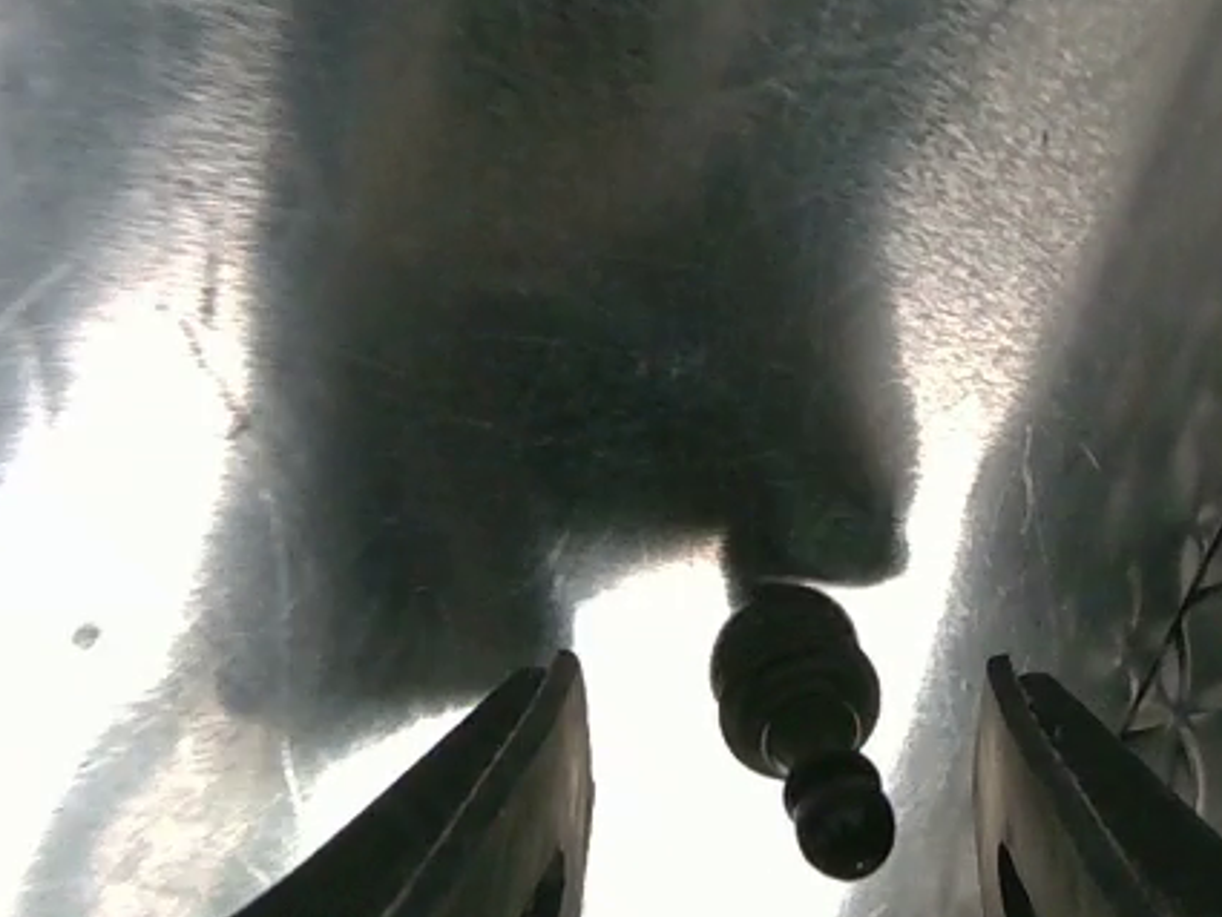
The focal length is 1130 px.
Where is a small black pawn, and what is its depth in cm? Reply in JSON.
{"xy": [792, 671], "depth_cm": 10.0}
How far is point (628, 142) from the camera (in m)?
0.094
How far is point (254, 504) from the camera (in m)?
0.095
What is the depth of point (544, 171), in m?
0.093
